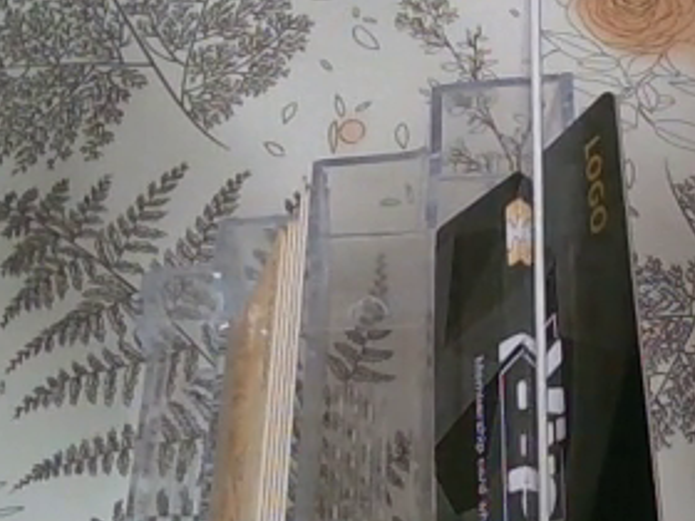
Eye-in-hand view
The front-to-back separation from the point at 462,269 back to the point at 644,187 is 8.7 centimeters.
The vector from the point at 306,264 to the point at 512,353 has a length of 4.7 centimeters.
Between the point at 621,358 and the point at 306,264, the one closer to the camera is the point at 621,358.
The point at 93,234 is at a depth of 27.6 centimeters.
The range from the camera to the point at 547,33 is 27.5 centimeters.
